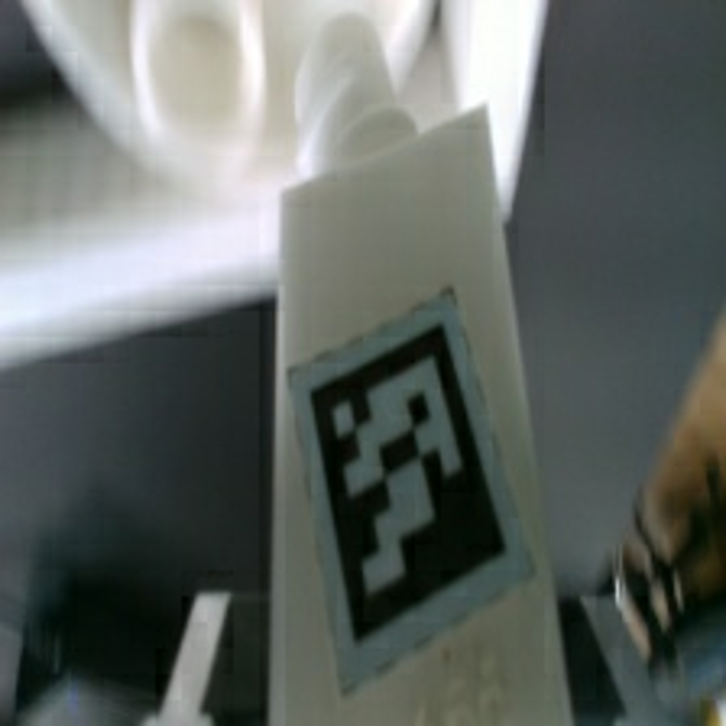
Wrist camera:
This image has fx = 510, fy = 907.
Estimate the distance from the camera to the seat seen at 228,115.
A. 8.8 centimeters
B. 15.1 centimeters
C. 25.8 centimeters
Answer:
B. 15.1 centimeters
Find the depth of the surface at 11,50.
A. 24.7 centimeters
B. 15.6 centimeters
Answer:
B. 15.6 centimeters
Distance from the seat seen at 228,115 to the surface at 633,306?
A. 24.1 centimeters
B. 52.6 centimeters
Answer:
A. 24.1 centimeters
